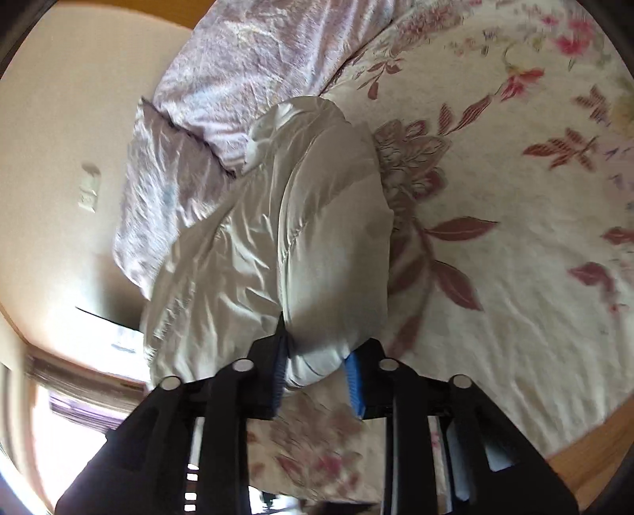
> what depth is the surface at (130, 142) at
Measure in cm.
The surface at (130, 142) is at a depth of 45.6 centimeters.
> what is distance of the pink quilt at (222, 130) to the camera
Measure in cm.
The pink quilt at (222, 130) sits 40.6 centimeters from the camera.
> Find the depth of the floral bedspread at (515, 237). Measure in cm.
The distance between the lens and the floral bedspread at (515, 237) is 7.7 centimeters.
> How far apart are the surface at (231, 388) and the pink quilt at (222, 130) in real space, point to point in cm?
Going straight from the surface at (231, 388) to the pink quilt at (222, 130) covers 47.7 centimeters.
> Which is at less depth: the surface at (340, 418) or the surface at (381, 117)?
Of the two, the surface at (340, 418) and the surface at (381, 117), the one nearest the camera is the surface at (340, 418).
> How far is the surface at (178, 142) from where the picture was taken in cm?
From the look of it, the surface at (178, 142) is 43.2 centimeters from the camera.
